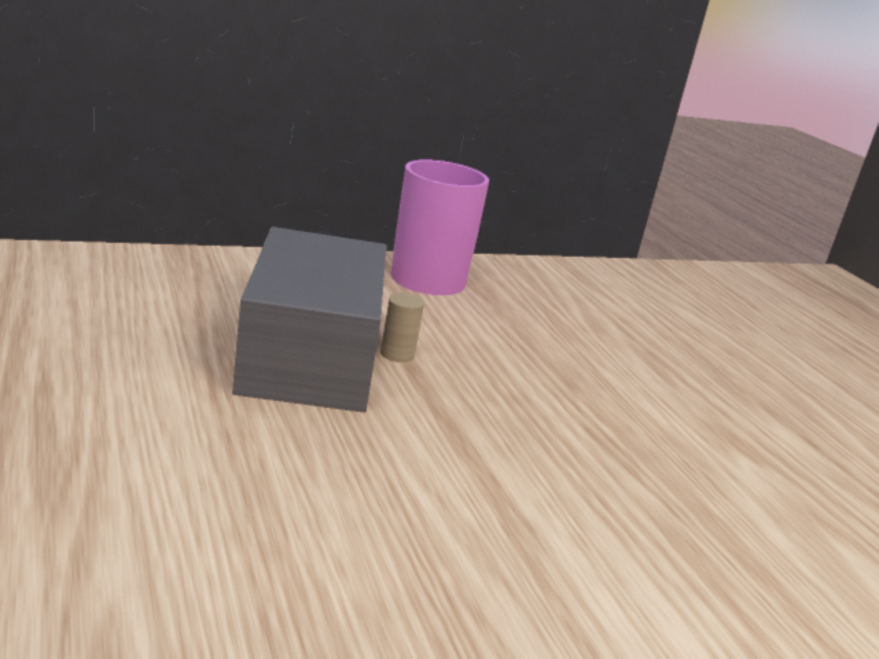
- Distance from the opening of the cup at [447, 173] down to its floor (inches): 3.0 in
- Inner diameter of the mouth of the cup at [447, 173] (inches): 2.1 in
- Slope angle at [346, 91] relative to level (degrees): 90 degrees
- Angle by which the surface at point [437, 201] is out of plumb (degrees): 1 degree
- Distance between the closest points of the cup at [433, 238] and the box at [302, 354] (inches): 2.8 in
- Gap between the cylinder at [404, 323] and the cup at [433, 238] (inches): 3.6 in
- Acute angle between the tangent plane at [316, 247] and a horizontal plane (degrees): 0 degrees
